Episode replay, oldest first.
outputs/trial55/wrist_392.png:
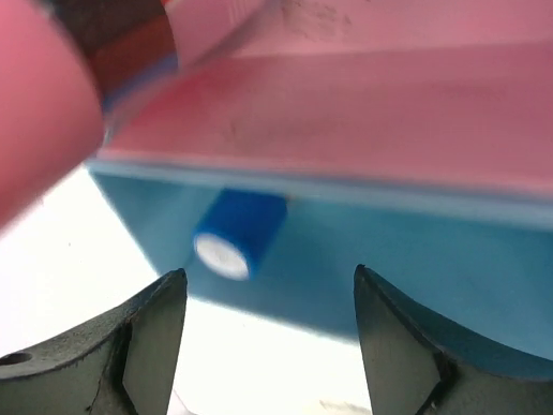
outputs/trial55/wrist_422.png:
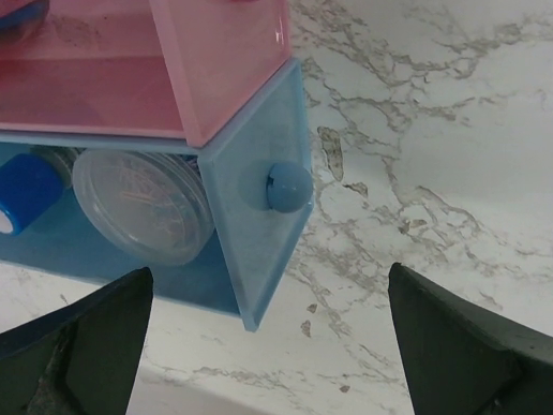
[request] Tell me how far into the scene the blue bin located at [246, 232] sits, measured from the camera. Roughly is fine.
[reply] 14 centimetres
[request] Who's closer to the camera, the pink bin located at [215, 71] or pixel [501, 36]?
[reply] the pink bin located at [215, 71]
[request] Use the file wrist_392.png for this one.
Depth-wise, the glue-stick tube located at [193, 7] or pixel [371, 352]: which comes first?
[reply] the glue-stick tube located at [193, 7]
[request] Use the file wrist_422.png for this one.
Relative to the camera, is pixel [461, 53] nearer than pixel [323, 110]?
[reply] yes
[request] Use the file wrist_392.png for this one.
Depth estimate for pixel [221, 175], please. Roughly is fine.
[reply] 12 centimetres
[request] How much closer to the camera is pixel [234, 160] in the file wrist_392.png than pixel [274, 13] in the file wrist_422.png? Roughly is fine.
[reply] 4 centimetres
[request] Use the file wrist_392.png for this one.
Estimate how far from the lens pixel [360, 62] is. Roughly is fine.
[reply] 14 centimetres
